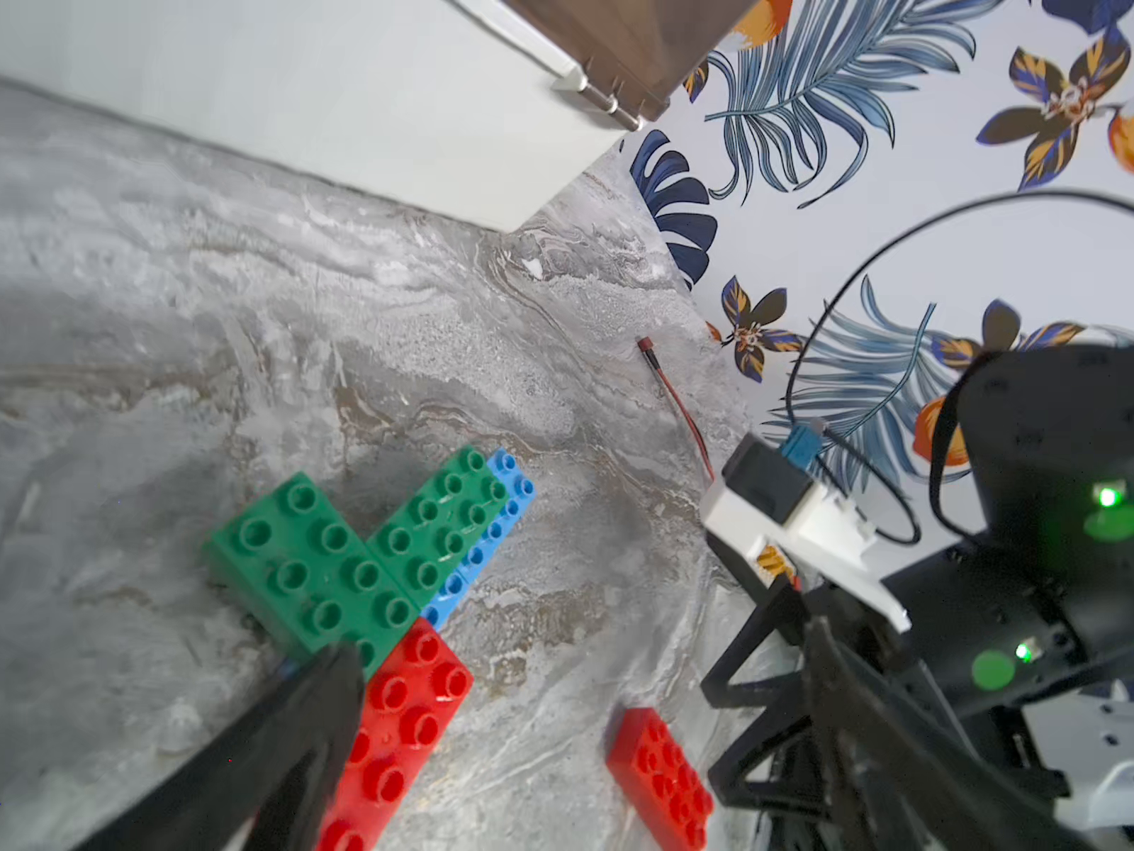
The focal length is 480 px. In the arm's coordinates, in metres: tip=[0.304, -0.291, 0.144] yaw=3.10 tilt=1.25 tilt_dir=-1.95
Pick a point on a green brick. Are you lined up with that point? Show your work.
Green brick: at (290, 557)
Going straight down, the gripper lands at: (372, 710)
Error right in the image ≈ -0.036 m
Error up in the image ≈ 0.037 m
Image right, in the arm's axes = (cos(yaw), sin(yaw)) = (cos(3.10), sin(3.10)) = (-0.999, 0.042)
Image up, in the arm's axes = (-sin(yaw), cos(yaw)) = (-0.042, -0.999)
Move = error right × image right + error up × image up = -0.036 × (-0.999, 0.042) + 0.037 × (-0.042, -0.999) = (0.034, -0.038) m
New position = tip + move = (0.304, -0.291) + (0.034, -0.038) = (0.338, -0.329) m
Distance to move = √(0.034² + (-0.038)²) = 0.051 m
Lined up (within 0.02 m)? 0.051 ≥ 0.02, so no
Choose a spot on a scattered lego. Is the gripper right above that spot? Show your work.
Scattered lego: at (672, 802)
Going straight down, the gripper lands at: (372, 710)
Error right in the image ≈ 0.182 m
Error up in the image ≈ -0.025 m
Image right, in the arm's axes = (cos(yaw), sin(yaw)) = (cos(3.10), sin(3.10)) = (-0.999, 0.042)
Image up, in the arm's axes = (-sin(yaw), cos(yaw)) = (-0.042, -0.999)
Move = error right × image right + error up × image up = 0.182 × (-0.999, 0.042) + (-0.025) × (-0.042, -0.999) = (-0.181, 0.033) m
New position = tip + move = (0.304, -0.291) + (-0.181, 0.033) = (0.123, -0.258) m
Distance to move = √((-0.181)² + 0.033²) = 0.184 m
Lined up (within 0.02 m)? 0.184 ≥ 0.02, so no
